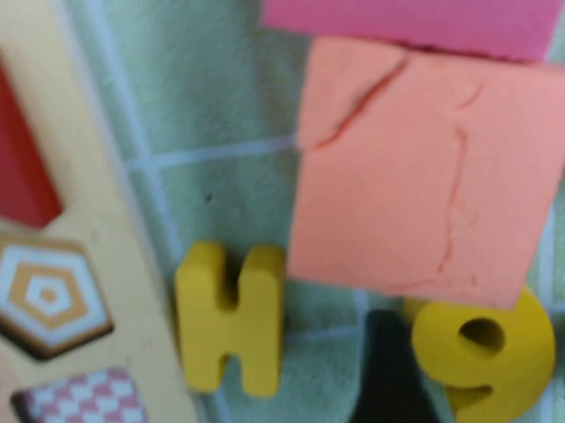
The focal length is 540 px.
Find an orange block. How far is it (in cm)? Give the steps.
Pixel: (424, 166)
Edge pixels: (411, 295), (443, 55)
Span in pixels = √((443 − 411)² + (295 − 55)²) = 242 px
Actual span ≈ 3.6 cm
Distance = focal length × actual span ÷ span in pixels = 540 × 3.6 ÷ 242 = 8.0 cm
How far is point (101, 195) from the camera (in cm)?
11.3
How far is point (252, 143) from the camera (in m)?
0.11
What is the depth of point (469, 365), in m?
0.12
